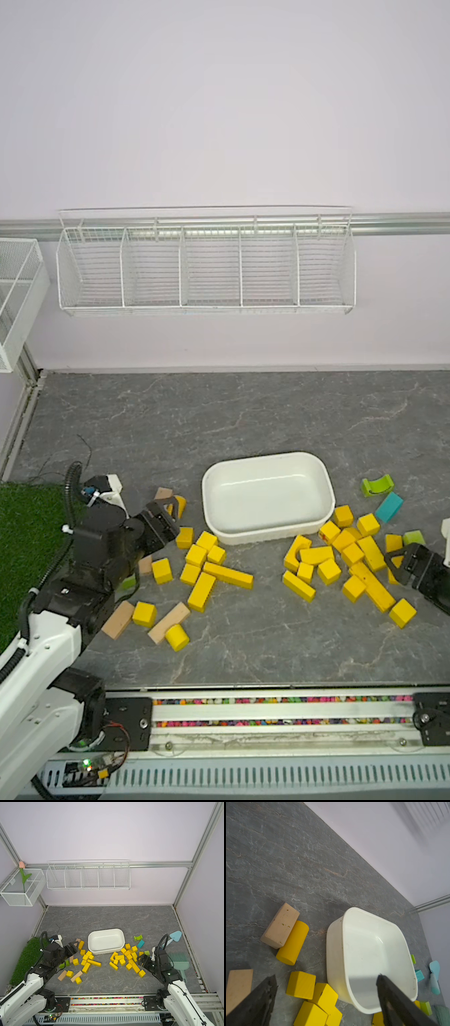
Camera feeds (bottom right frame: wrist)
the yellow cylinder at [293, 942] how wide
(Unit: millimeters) 25 millimeters
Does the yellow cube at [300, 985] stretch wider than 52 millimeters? no
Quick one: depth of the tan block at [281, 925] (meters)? 0.185 meters
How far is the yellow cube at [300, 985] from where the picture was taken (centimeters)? 17.2 centimeters
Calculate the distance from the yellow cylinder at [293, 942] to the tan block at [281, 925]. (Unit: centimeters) 3.0 centimeters
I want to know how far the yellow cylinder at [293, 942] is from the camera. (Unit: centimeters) 18.9 centimeters
